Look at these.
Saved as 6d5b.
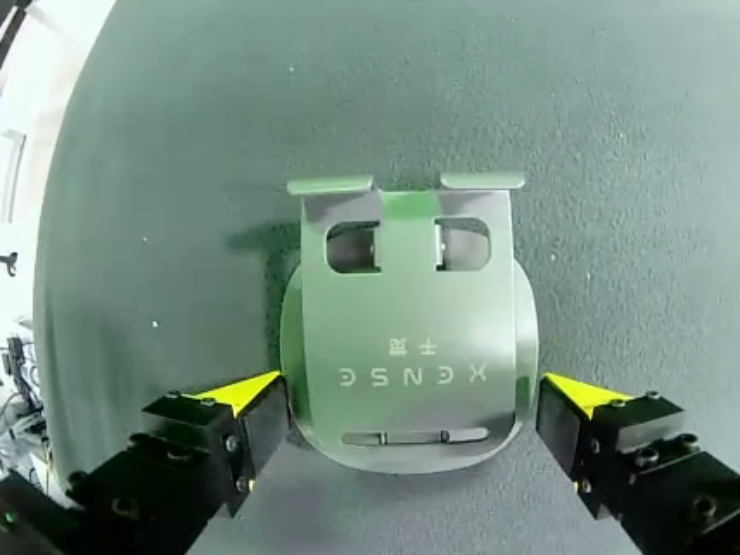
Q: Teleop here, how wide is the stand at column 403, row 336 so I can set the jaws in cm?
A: about 8.2 centimetres
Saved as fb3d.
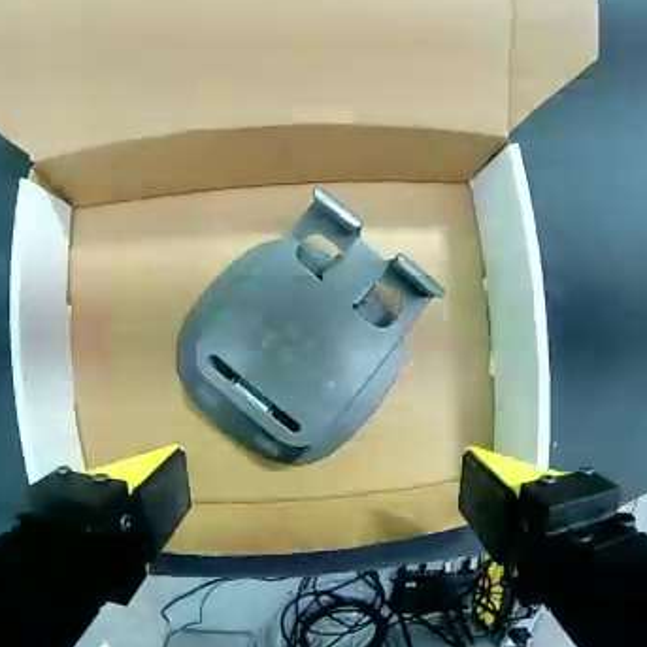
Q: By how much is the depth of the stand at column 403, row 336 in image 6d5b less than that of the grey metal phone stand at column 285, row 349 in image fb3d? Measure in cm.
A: 4.3 centimetres
